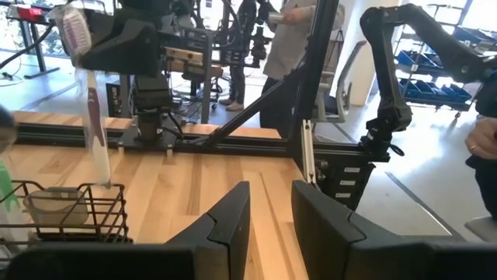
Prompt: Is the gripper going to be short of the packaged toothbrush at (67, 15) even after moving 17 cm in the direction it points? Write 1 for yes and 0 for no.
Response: 0

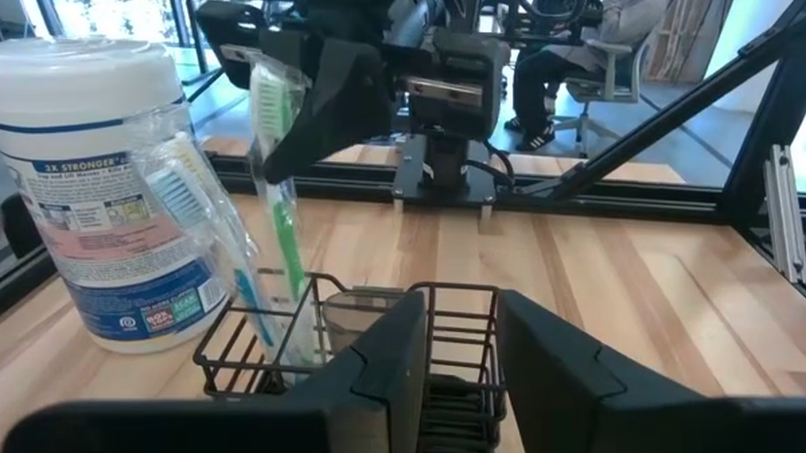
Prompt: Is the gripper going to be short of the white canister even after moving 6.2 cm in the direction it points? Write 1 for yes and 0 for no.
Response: 1

